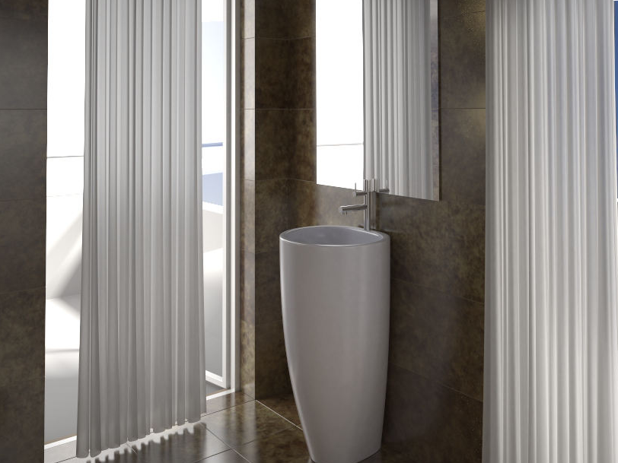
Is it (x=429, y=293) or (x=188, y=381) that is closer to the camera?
(x=429, y=293)

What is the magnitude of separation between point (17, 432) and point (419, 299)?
166 centimetres

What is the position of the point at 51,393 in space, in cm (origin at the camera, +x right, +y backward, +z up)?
(-132, -361, -81)

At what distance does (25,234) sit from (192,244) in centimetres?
72

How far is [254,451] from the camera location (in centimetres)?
299

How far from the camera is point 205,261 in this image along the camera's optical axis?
11.9ft

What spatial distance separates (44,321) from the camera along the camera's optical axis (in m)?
2.76

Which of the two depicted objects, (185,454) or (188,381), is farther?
(188,381)

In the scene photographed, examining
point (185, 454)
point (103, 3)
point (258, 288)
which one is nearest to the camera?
point (103, 3)

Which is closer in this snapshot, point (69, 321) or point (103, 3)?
point (103, 3)

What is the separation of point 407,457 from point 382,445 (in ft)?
0.43

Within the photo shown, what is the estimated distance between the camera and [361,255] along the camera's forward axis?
2606mm

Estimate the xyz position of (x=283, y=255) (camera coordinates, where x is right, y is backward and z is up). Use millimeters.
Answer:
(-103, -2727, -91)

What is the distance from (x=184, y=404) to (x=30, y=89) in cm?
155

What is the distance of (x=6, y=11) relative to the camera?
96.3 inches

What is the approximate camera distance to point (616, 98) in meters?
14.9

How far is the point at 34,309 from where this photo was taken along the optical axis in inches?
108

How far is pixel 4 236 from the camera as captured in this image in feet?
8.56

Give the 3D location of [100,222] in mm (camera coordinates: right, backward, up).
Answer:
(-874, -2800, 41)

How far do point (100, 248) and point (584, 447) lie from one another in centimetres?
192

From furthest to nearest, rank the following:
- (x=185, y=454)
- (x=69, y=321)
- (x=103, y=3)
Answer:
(x=69, y=321)
(x=185, y=454)
(x=103, y=3)

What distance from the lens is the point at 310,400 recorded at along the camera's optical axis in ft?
9.10

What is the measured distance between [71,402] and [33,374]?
78 centimetres
